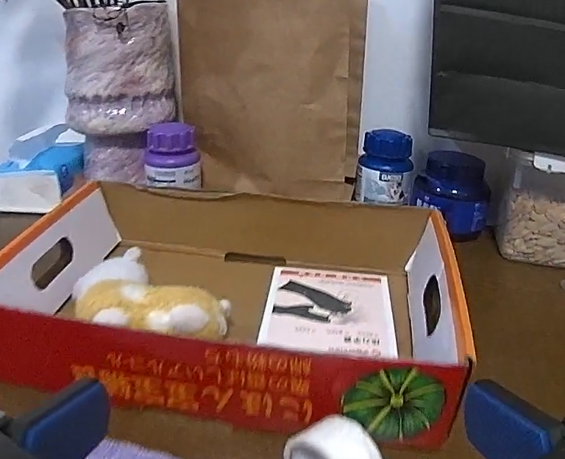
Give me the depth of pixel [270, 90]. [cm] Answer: ~56.9 centimetres
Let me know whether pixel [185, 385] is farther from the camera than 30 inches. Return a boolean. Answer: False
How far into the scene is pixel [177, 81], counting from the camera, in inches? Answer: ~25.2 inches
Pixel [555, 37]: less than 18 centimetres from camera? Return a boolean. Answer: False
